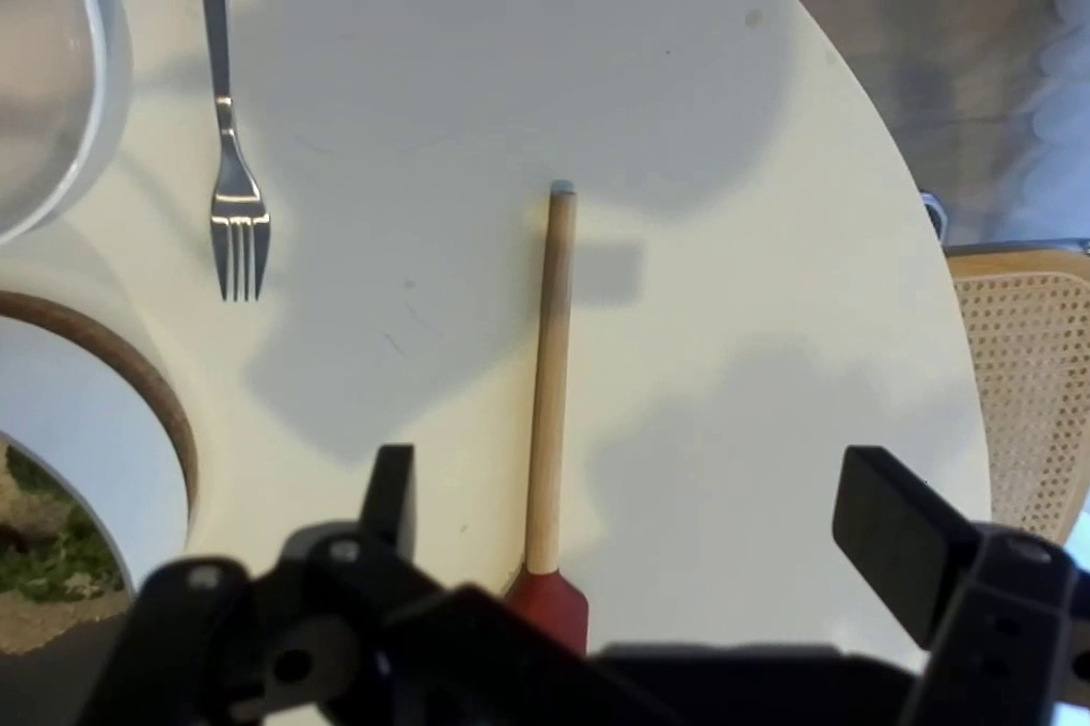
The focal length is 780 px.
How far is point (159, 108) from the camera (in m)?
0.355
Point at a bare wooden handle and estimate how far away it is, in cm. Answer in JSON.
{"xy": [554, 311], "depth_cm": 40.2}
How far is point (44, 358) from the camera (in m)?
0.333
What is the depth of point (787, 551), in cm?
48.1
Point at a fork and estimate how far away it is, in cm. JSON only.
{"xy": [241, 225], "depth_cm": 37.5}
